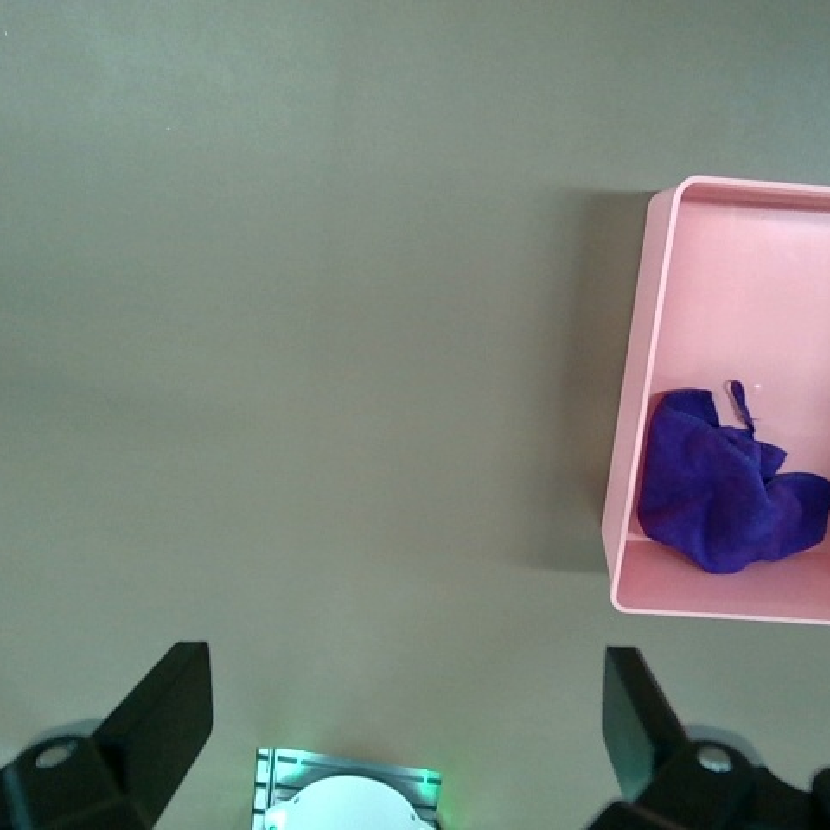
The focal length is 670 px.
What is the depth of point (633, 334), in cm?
53.2
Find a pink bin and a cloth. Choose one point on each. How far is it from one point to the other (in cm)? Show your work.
Pink bin: pixel (801, 275), depth ~ 52.7 cm
Cloth: pixel (727, 500), depth ~ 53.6 cm
Difference in the image plane ~ 18.8 cm
Depth difference = 53.6 - 52.7 = 0.9 cm
Straight-line distance = sqrt(difference in the image plane**2 + depth difference**2) = sqrt(18.8**2 + 0.9**2) = 18.8 cm
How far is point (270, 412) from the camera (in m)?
0.57
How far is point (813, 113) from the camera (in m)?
0.49
